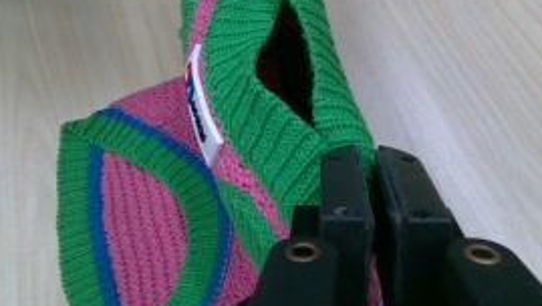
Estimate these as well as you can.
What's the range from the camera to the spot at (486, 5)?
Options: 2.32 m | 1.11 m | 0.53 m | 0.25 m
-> 0.25 m
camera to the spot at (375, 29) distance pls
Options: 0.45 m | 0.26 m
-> 0.26 m
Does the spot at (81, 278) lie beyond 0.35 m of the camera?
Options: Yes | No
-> No
